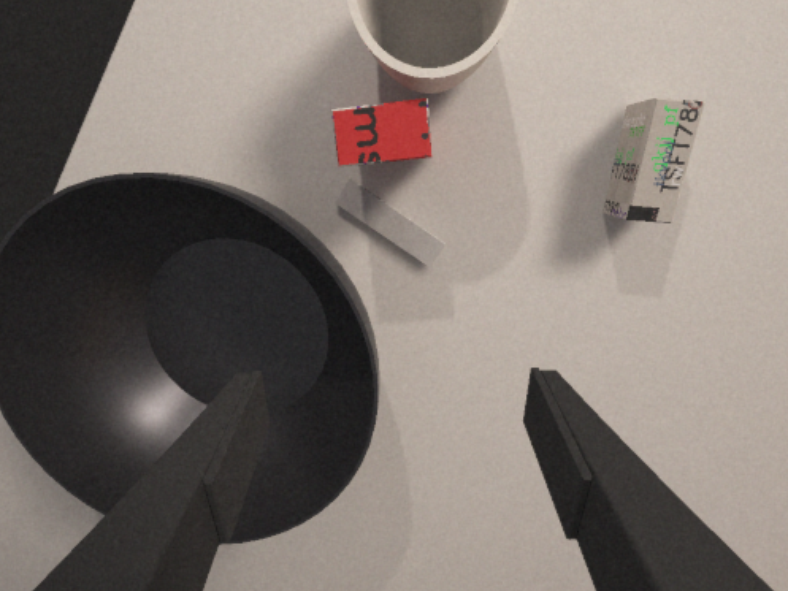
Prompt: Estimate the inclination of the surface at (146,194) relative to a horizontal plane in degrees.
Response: 68

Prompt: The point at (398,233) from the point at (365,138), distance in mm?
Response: 87

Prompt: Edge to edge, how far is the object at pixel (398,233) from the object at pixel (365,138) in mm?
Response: 9

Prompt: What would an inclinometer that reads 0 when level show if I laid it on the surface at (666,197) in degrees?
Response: 0

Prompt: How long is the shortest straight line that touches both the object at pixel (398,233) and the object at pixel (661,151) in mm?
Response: 98

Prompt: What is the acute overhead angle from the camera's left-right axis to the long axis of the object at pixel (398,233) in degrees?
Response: 33

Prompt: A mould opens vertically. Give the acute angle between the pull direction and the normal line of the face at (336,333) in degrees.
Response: 43

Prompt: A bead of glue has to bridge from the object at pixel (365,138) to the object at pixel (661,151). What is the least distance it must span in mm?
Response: 108

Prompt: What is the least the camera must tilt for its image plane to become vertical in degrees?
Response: 74

